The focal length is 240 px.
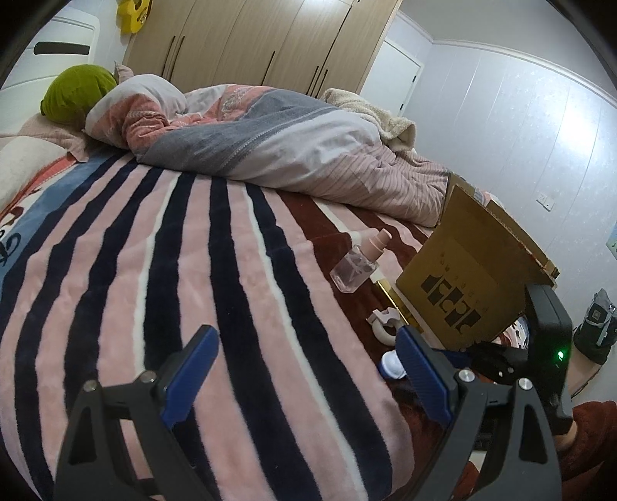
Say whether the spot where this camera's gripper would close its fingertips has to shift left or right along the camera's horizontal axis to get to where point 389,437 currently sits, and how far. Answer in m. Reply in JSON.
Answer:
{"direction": "right", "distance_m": 0.071}

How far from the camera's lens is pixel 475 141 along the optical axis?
68.20 inches

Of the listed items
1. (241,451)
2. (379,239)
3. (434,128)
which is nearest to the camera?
(241,451)

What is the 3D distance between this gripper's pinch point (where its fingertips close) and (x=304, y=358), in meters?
0.083

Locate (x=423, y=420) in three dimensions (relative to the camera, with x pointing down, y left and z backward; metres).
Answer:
(0.158, -0.116, -0.174)

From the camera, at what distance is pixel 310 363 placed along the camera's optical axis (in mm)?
194

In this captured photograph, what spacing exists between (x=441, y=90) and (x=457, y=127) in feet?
2.031

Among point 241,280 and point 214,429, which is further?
point 241,280

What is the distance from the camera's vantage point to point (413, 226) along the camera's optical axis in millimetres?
567

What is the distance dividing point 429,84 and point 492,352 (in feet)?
10.940

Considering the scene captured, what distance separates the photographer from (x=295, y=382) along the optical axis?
0.575ft

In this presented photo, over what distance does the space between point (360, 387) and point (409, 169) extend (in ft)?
2.646

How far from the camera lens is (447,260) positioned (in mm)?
253

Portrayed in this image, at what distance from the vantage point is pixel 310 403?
0.164 metres

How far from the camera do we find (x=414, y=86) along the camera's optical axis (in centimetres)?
229.9

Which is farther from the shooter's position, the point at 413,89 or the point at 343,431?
the point at 413,89

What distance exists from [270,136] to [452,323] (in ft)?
1.488

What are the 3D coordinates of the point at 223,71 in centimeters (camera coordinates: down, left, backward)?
(-151.3, 67.0, -135.1)

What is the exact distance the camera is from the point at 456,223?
0.227m

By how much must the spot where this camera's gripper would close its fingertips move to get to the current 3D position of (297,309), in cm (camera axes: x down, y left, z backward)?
(1.5, 0.9, -10.6)

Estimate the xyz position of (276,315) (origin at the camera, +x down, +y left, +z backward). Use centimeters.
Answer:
(5.2, 3.0, -22.2)

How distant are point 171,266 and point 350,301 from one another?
20.5 cm

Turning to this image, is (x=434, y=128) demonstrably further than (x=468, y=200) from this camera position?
Yes

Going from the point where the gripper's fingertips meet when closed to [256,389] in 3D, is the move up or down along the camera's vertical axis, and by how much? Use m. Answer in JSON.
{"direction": "down", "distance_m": 0.063}

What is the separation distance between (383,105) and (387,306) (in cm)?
311.7

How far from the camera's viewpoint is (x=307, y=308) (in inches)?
9.57

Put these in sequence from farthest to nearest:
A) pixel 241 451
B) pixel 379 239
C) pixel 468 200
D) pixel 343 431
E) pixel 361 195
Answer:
pixel 361 195 > pixel 379 239 > pixel 468 200 > pixel 343 431 > pixel 241 451
